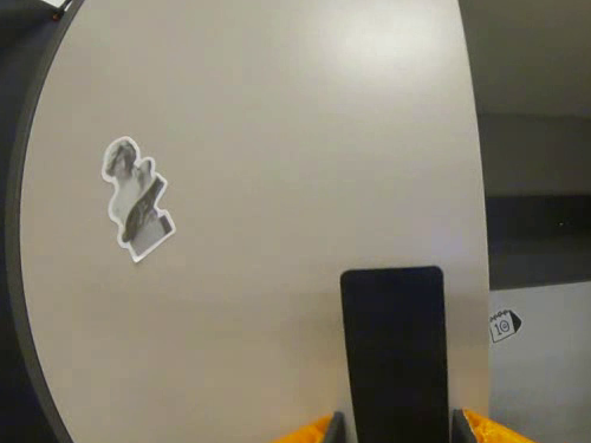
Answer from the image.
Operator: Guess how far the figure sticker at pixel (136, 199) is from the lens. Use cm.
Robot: 17.6 centimetres
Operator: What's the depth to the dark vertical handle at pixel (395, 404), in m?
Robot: 0.122 metres
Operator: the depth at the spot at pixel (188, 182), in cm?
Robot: 16.9 centimetres
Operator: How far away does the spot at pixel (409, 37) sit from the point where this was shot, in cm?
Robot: 15.0 centimetres
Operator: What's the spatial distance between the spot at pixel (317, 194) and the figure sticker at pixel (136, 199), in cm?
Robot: 9.1 centimetres
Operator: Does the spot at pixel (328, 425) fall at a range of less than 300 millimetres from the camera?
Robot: yes
